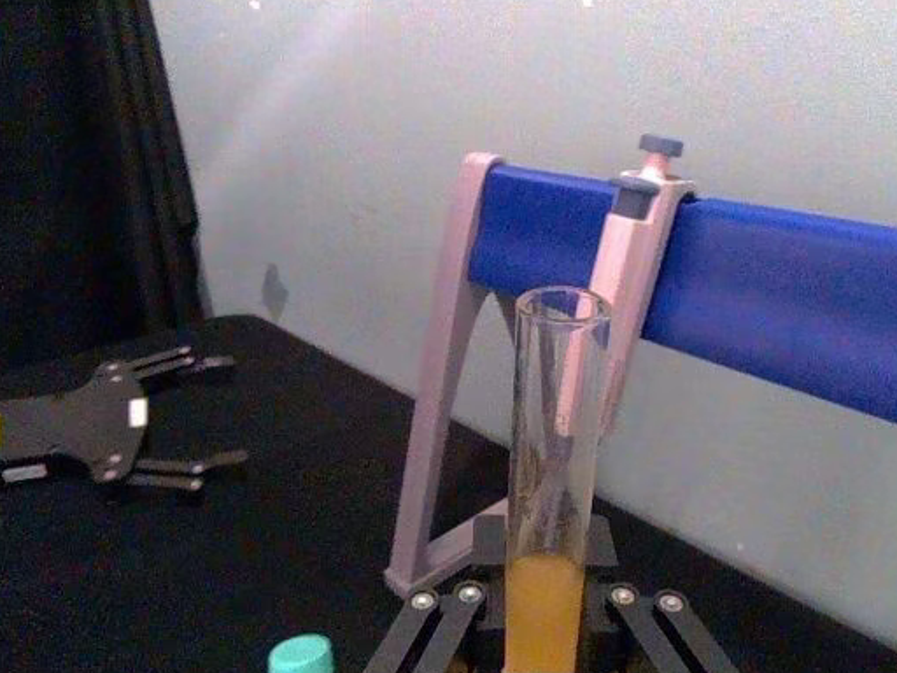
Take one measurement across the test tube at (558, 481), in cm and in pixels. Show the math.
Physical span ≈ 1.5 cm
Endpoints: (510, 479), (592, 483)
Span in the image = √((592 - 510)² + (483 - 479)²) = 82 px
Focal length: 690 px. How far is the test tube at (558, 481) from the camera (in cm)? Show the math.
Depth = focal length · physical span / span in the image = 690 · 1.5 / 82 = 12.6 cm
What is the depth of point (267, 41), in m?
0.725
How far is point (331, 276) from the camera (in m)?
0.765
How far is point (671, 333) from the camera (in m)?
0.307
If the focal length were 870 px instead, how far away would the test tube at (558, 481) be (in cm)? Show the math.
Depth = focal length · physical span / span in the image = 870 · 1.5 / 82 = 15.9 cm
